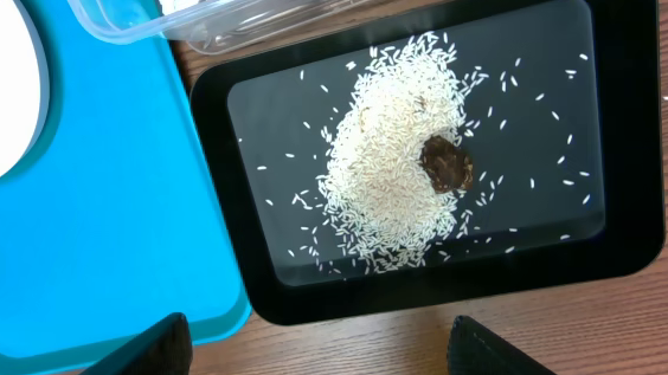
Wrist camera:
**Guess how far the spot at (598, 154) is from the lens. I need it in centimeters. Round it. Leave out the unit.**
27

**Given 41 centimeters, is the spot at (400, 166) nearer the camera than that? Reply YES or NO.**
YES

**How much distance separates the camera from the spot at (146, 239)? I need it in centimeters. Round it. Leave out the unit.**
31

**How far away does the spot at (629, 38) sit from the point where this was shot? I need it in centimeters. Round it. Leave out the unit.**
23

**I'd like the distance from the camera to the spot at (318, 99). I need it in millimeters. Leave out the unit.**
274

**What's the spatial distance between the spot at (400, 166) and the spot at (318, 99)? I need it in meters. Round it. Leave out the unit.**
0.08

